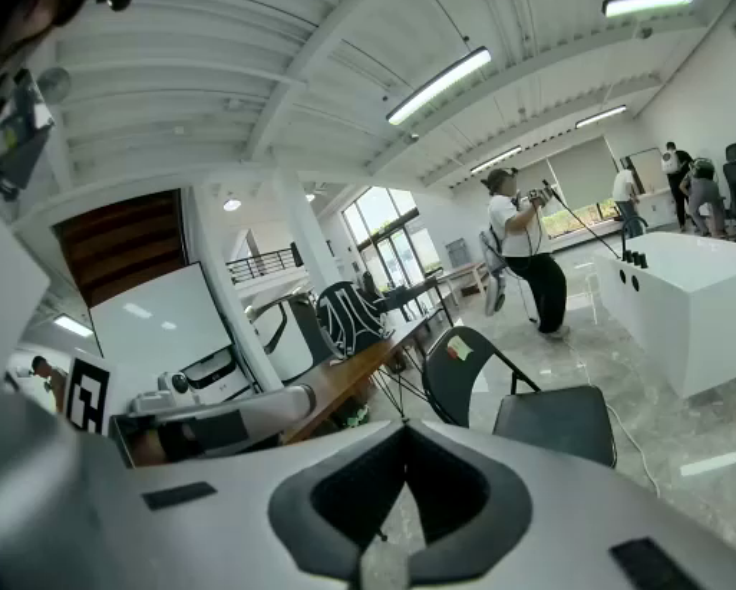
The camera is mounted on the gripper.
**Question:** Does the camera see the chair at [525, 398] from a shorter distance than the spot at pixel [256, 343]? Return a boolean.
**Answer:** True

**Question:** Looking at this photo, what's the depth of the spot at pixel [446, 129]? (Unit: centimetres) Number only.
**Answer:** 290.4

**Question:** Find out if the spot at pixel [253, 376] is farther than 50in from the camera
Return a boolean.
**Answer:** True

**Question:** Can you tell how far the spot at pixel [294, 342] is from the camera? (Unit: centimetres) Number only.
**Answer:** 230.4

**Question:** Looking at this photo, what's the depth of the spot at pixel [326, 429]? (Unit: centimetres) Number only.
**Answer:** 148.0

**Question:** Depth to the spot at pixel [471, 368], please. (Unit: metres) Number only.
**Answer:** 0.631

